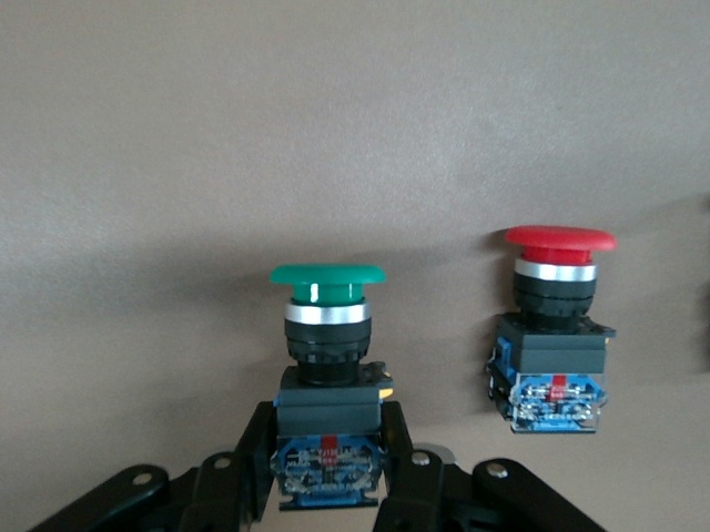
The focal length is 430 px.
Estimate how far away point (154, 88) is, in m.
0.167
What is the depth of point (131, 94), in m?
0.167
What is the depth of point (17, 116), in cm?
16.7
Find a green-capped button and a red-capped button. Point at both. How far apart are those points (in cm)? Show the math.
Green-capped button: pixel (322, 285), depth ~ 14.1 cm
Red-capped button: pixel (550, 244), depth ~ 15.1 cm
Offset in the image plane ~ 8.1 cm
Depth offset = 15.1 - 14.1 = 1.0 cm
Straight-line distance = sqrt(offset in the image plane**2 + depth offset**2) = sqrt(8.1**2 + 1.0**2) = 8.2 cm
